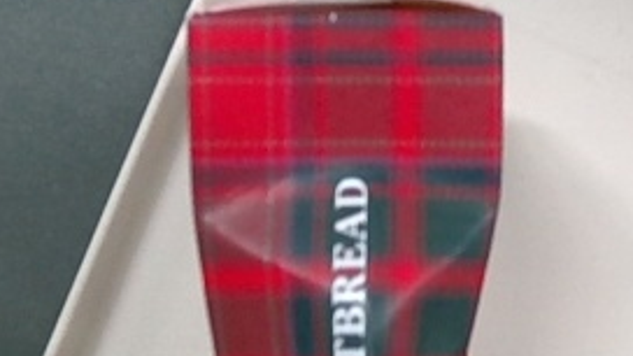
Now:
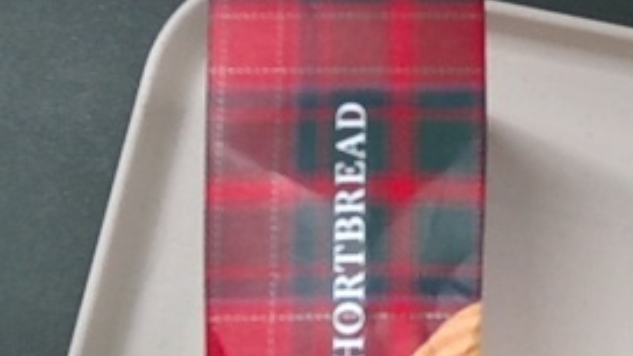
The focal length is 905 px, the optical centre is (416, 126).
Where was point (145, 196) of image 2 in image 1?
out of view
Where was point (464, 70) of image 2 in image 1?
moved
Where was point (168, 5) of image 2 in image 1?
out of view
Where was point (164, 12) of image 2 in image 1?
out of view
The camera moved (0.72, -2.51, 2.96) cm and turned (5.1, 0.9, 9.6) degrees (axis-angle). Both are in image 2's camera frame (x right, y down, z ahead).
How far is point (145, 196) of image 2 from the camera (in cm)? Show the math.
Same point in image 1: out of view, so can't triangulate
Depth by eye ≈ 22.3 cm
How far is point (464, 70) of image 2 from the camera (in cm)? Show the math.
Same point in image 1: it moved, so can't triangulate
Depth by eye ≈ 12.8 cm
